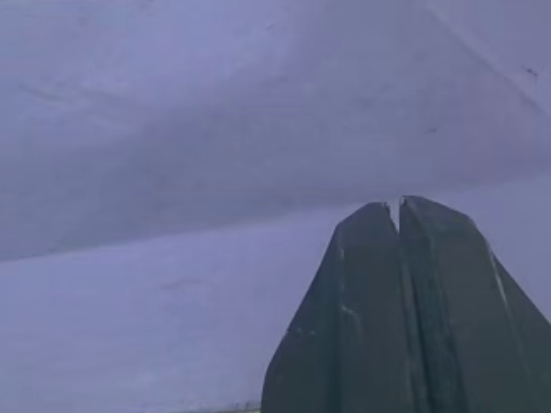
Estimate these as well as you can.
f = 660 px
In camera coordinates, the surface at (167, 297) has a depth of 10.5 centimetres.
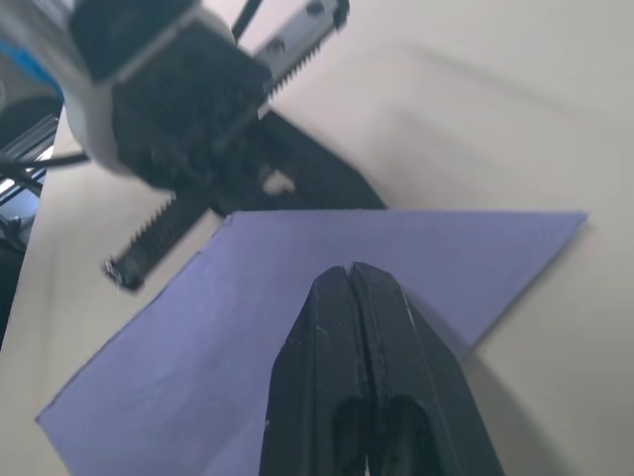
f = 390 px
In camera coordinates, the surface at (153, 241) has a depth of 11.5 centimetres.
